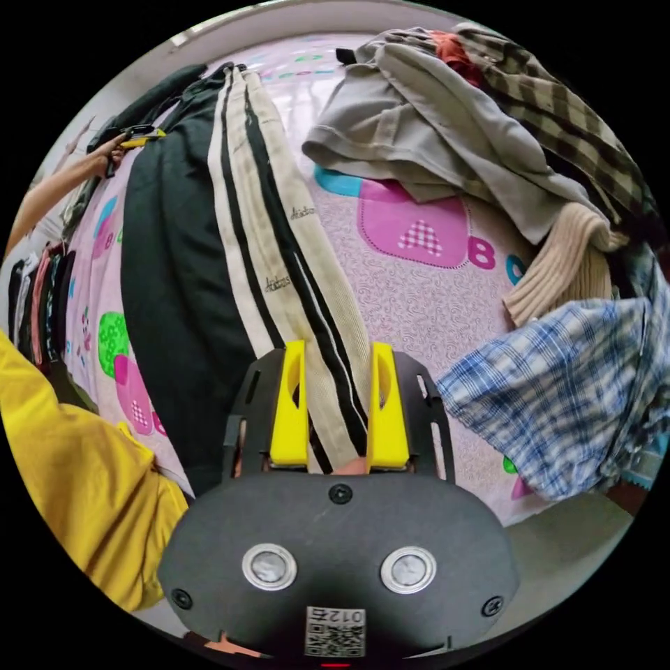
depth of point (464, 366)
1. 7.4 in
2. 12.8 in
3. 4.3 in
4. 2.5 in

1

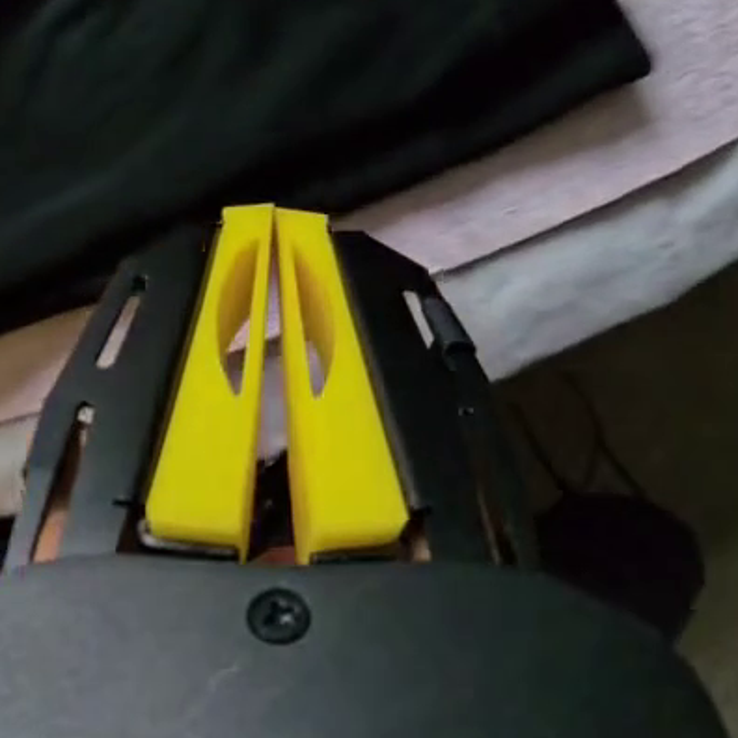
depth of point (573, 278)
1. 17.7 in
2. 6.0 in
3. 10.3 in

3

